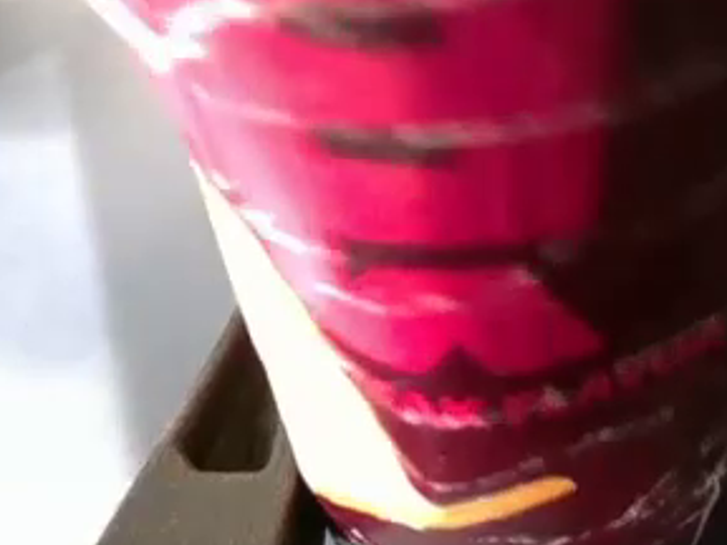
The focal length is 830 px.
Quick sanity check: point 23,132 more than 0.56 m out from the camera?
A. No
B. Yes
A
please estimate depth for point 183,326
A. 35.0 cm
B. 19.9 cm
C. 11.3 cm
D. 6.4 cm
B
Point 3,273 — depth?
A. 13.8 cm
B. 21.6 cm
B
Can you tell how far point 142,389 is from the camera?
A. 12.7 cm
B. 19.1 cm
B
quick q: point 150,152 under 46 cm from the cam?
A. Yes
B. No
A
